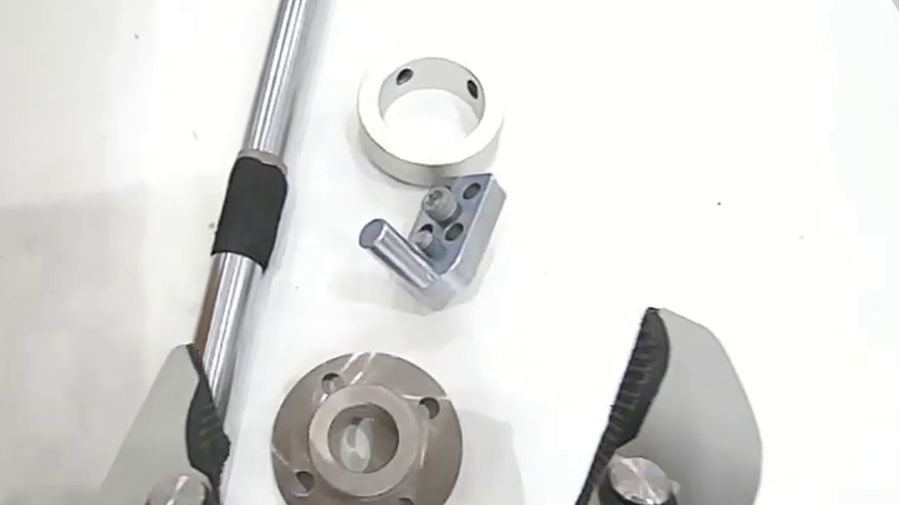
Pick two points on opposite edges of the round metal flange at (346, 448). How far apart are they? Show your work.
True size ≈ 5.5 cm
Endpoints: (272, 448), (461, 448)
Size in the image = 461 - 272 = 189 px
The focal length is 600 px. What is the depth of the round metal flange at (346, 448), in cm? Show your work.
Depth = focal length · true size / size in the image = 600 · 5.5 / 189 = 17.5 cm
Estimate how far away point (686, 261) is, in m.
0.20
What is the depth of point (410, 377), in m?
0.18
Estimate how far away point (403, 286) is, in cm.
19.6
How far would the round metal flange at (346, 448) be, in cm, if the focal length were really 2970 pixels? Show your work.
Depth = focal length · true size / size in the image = 2970 · 5.5 / 189 = 86.4 cm
